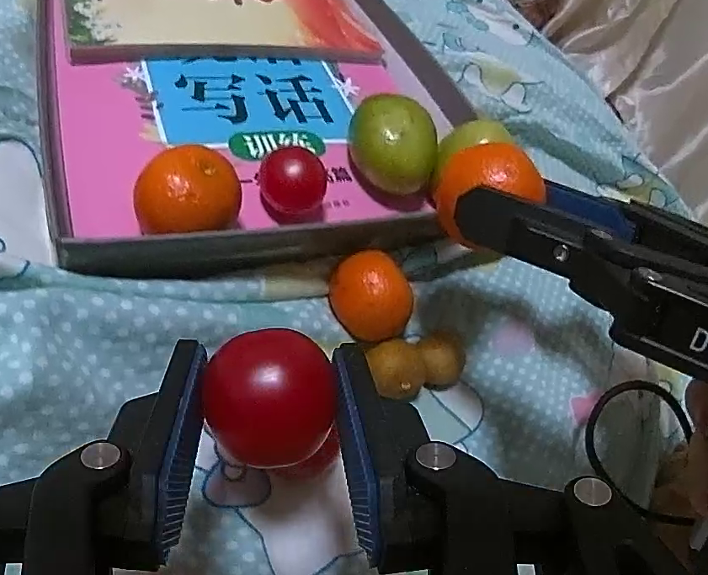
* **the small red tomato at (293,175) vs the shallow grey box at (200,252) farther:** the small red tomato
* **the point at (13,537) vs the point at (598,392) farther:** the point at (598,392)
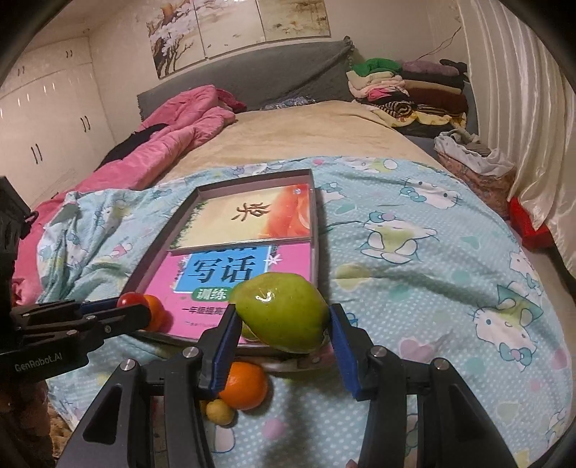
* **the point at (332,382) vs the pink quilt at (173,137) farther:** the pink quilt at (173,137)
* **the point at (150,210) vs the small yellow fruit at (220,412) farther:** the point at (150,210)
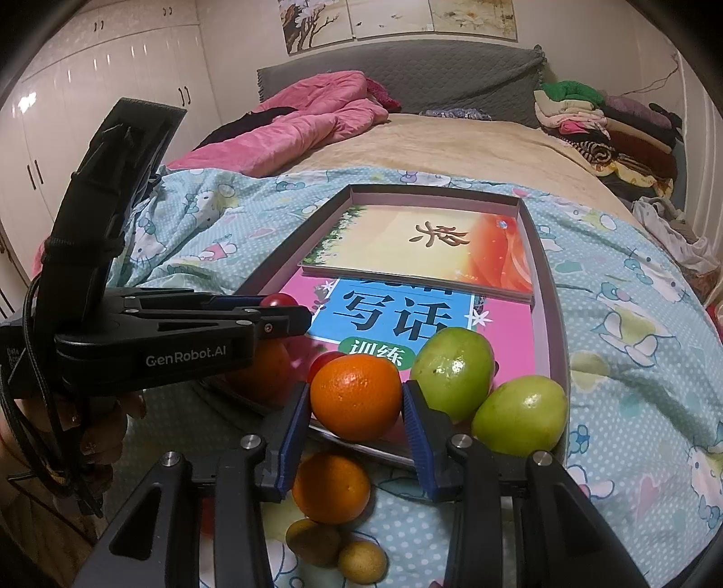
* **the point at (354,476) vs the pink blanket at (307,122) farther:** the pink blanket at (307,122)
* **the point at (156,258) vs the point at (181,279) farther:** the point at (156,258)
